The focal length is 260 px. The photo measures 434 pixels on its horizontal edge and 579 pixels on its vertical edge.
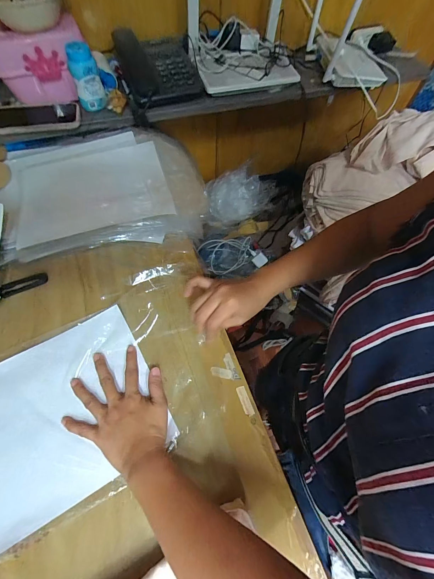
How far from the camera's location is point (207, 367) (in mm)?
365

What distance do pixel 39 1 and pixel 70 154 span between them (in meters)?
0.225

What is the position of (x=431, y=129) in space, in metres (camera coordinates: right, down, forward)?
(0.471, -0.351, 0.576)

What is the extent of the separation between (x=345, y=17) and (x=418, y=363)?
3.153 ft

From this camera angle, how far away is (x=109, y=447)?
0.975 feet

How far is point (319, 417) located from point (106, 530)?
0.257m

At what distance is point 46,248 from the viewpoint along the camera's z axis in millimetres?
425

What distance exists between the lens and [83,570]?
0.262m

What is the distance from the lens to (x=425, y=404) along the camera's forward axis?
155 millimetres

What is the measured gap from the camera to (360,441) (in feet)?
0.638

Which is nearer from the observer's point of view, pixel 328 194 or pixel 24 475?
pixel 24 475

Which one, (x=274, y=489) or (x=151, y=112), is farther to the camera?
(x=151, y=112)

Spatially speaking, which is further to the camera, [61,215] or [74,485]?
[61,215]

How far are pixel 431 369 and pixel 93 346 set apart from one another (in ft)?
1.226

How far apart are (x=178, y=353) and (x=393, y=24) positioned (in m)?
1.036

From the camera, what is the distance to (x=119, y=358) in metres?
0.366

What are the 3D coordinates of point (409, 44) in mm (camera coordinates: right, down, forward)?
(581, -740, 793)

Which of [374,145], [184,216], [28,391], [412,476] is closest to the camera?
[412,476]

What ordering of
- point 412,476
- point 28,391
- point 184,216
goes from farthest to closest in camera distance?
point 184,216 > point 28,391 > point 412,476

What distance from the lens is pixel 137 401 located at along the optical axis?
1.051 ft

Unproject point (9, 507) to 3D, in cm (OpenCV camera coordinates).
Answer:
(-22.1, 23.3, 27.9)

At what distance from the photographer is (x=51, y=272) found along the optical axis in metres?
0.433

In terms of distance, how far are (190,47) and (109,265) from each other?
0.553 metres
